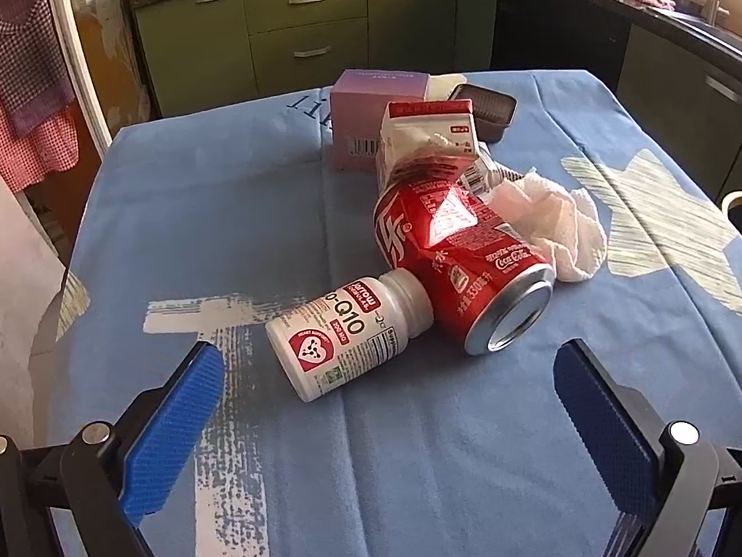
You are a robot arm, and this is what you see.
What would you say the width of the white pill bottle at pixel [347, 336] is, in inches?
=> 1.7 in
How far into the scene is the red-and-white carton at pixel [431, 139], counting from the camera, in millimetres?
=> 218 mm
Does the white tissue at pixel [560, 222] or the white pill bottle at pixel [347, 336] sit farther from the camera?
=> the white tissue
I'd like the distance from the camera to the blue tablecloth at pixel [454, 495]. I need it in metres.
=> 0.169 m
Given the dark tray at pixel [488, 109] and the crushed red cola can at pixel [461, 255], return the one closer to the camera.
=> the crushed red cola can
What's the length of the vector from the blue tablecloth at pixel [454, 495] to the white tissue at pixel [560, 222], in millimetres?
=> 189 mm
